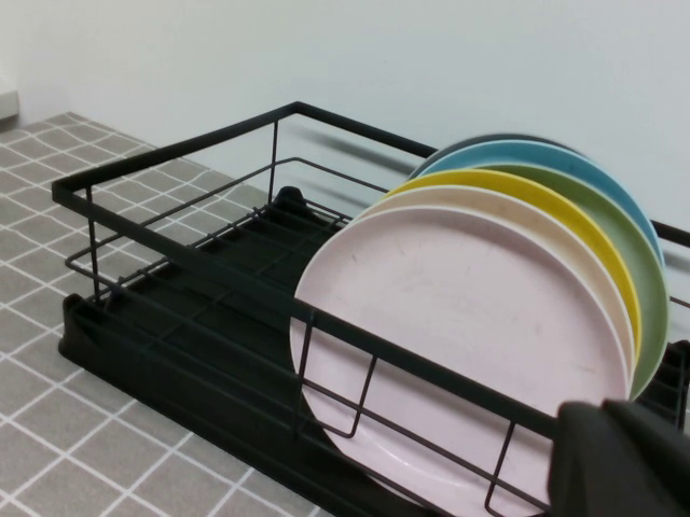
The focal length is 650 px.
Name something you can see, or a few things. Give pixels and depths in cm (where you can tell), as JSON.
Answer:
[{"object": "pale pink plate", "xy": [464, 324], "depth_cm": 35.0}, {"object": "black wire rack", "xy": [174, 151]}]

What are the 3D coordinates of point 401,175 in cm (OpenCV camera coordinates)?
(5.8, -9.7, 64.7)

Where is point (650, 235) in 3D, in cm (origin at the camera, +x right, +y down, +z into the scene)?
(17.2, -2.1, 36.8)

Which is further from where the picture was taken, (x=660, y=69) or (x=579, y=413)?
(x=660, y=69)

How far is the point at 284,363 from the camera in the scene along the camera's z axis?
0.474 meters

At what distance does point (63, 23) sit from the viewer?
0.794 metres

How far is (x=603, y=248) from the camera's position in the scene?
1.118ft

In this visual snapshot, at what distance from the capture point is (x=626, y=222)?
1.174ft

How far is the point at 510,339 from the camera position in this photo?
0.339m

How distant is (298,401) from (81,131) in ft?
1.897

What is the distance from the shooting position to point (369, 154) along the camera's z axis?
657 millimetres

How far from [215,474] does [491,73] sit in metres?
0.383

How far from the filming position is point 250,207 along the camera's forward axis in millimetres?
716

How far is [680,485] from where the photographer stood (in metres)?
0.089

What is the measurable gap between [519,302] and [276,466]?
18.0 centimetres

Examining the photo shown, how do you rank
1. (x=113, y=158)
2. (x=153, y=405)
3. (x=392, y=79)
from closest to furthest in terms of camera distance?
(x=153, y=405)
(x=392, y=79)
(x=113, y=158)

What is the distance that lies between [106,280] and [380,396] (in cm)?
22.3

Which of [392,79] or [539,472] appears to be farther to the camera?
[392,79]
